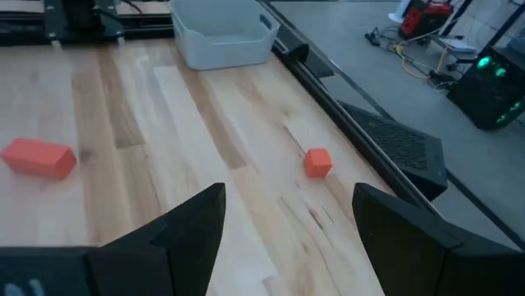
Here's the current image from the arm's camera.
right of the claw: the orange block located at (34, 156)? no
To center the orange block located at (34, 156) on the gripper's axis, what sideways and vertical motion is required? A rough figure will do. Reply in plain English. To center the orange block located at (34, 156) on the tool axis, the gripper moves 0.28 m left and 0.06 m down.
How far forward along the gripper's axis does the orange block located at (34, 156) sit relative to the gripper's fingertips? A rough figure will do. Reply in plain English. Counting only the direction the gripper points, the orange block located at (34, 156) is ahead of the jaw tips by 0.19 m.
